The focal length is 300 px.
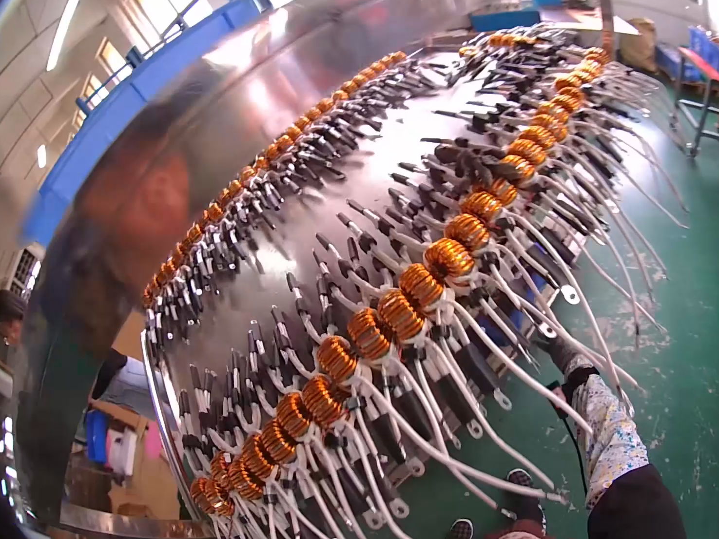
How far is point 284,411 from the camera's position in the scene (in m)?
0.36

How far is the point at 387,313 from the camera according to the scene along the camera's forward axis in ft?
1.24

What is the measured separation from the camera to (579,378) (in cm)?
38.1

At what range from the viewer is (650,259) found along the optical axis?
945 millimetres

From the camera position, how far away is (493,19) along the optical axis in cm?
133.3

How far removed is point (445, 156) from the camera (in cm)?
49.1

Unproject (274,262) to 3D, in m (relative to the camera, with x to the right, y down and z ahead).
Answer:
(-0.206, -0.015, 0.704)

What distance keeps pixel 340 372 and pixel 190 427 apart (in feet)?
1.27

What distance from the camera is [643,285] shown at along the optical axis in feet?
3.19

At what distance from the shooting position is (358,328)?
37.7 centimetres

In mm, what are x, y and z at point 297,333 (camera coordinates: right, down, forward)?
(-112, 112, 518)

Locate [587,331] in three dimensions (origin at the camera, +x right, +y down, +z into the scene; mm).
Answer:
(964, 276, 991)

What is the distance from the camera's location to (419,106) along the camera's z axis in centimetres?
78.9
